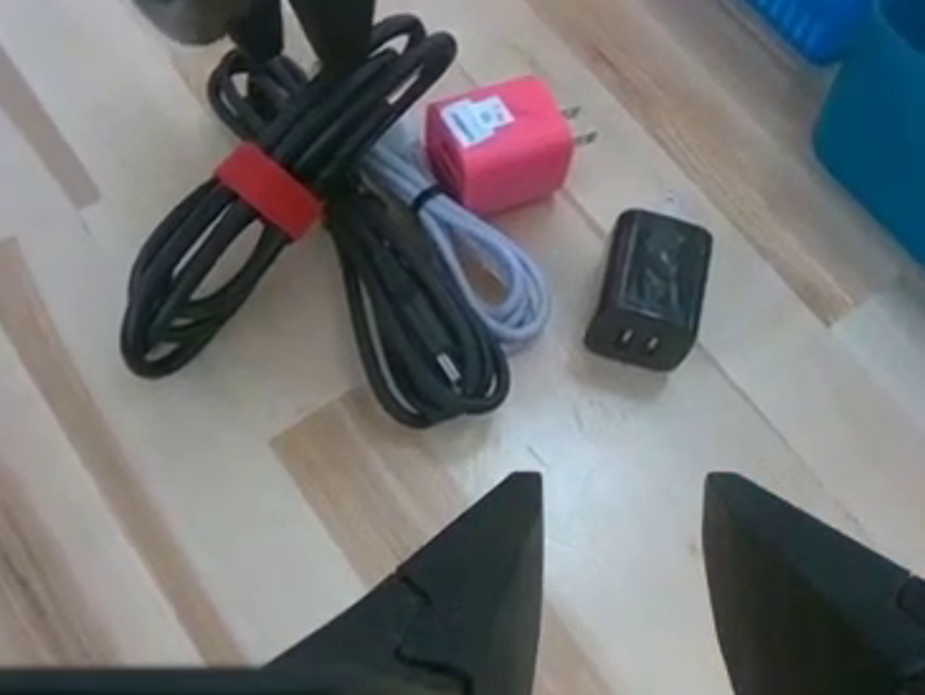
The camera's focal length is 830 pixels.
lateral correction for the pink charger: Left.
the pink charger above/below tool axis (wrist cam): Up 2.8 cm.
the small black adapter sideways correction: Right 2.0 cm.
fingertip plane to the small black adapter: 14.4 cm.
the pink charger distance to camera: 26.0 cm.
